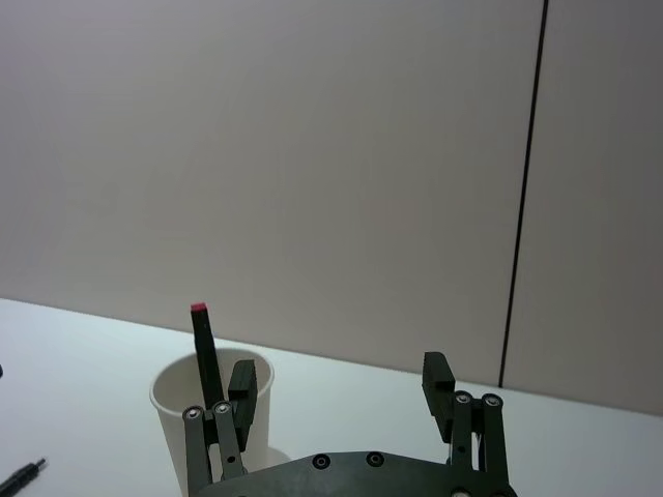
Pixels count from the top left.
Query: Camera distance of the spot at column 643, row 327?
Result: 0.39 m
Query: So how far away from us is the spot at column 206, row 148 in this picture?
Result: 0.51 m
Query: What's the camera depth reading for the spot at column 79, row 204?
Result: 0.61 m
